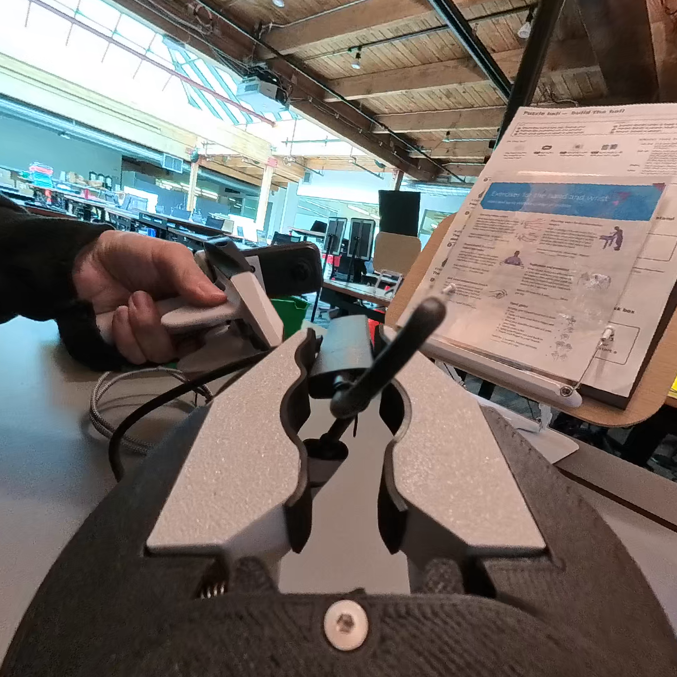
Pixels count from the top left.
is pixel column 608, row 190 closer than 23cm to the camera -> No.
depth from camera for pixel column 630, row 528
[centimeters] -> It's roughly 34.4cm from the lens.
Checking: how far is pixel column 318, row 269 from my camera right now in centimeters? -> 33.8cm, roughly.
